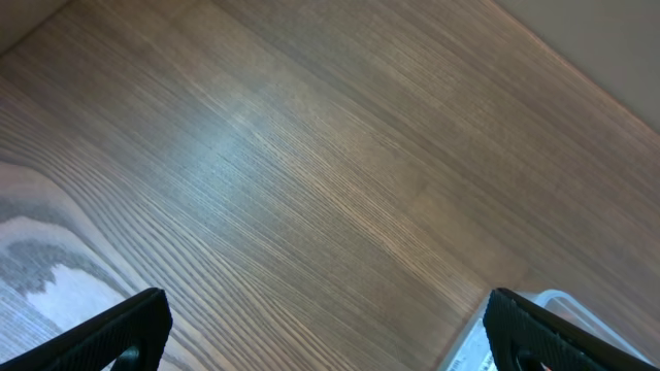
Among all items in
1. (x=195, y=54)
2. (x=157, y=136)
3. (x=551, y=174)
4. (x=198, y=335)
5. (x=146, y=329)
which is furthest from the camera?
(x=551, y=174)

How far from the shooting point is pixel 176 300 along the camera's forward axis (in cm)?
34.9

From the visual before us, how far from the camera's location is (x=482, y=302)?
15.43 inches

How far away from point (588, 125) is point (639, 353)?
0.29 metres

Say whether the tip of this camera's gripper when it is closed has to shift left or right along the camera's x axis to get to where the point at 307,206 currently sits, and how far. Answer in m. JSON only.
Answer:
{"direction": "left", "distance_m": 0.026}

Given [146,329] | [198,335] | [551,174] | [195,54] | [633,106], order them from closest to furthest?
[146,329] < [198,335] < [195,54] < [551,174] < [633,106]

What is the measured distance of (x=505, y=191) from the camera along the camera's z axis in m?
0.42

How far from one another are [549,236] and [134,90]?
0.53 m

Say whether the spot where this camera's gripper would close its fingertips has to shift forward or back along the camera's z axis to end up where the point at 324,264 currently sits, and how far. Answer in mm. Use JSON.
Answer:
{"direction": "forward", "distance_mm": 280}

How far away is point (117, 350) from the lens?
73mm

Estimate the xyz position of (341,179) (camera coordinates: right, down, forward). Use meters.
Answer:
(0.012, -0.008, 0.397)

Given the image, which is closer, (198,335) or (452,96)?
(198,335)

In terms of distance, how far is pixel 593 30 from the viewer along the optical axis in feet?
1.40

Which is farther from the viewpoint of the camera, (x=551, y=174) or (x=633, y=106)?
(x=633, y=106)

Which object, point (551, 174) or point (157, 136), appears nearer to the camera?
point (157, 136)

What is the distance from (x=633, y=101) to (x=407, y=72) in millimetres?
327

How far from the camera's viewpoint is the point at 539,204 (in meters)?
0.43

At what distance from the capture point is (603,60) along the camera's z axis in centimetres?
44.8

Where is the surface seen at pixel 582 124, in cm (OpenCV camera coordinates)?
(34.6, -8.6, 45.7)

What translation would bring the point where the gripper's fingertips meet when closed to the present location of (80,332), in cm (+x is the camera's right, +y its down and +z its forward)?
(-4.9, -0.4, -2.9)

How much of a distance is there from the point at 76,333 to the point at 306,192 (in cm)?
32.4

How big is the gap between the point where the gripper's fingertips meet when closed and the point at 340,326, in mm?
296

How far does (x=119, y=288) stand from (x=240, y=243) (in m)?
0.13

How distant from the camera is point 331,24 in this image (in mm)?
434

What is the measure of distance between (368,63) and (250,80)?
0.498 ft

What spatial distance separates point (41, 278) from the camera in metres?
0.34

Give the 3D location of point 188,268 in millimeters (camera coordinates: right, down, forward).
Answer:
(-153, 88, 356)
